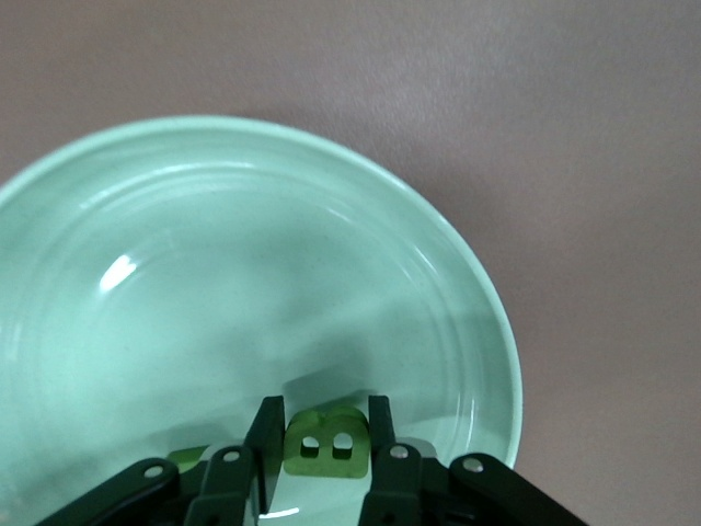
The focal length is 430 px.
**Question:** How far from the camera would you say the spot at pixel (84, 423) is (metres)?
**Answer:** 0.161

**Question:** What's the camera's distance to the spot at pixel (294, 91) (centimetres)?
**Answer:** 14.1

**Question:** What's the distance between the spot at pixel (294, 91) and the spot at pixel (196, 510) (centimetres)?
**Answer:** 12.2

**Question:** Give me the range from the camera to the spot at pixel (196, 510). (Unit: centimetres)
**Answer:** 8.8

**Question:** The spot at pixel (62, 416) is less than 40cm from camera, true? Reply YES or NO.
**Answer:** YES

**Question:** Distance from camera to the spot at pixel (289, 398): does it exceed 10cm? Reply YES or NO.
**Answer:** YES

